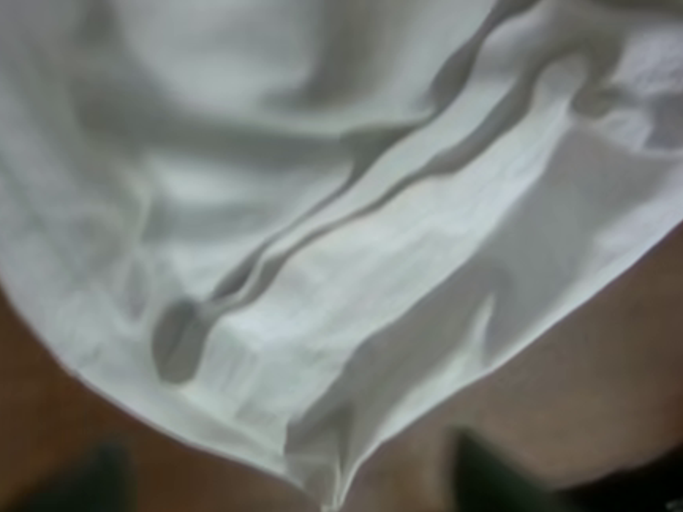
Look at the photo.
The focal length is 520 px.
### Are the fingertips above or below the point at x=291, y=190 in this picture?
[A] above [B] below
B

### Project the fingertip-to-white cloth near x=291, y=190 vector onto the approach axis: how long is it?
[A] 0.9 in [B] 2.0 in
B

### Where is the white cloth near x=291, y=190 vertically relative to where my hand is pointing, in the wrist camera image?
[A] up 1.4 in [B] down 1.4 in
A

